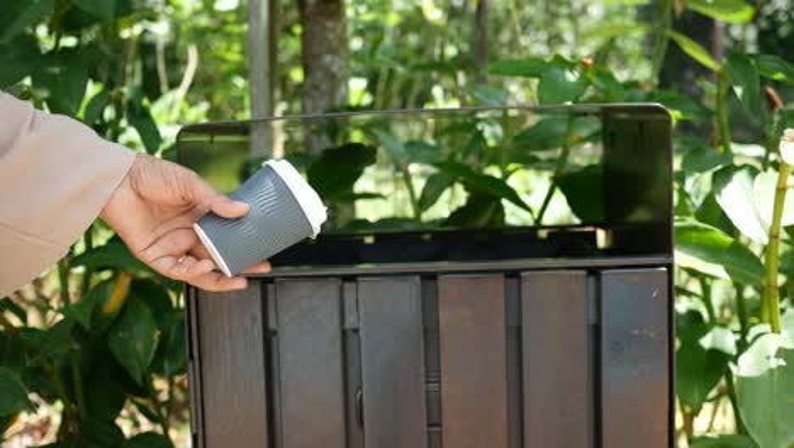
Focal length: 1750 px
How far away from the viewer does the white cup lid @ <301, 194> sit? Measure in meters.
1.354
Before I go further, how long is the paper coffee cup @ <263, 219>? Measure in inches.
3.7
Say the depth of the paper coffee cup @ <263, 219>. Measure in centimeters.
136.3
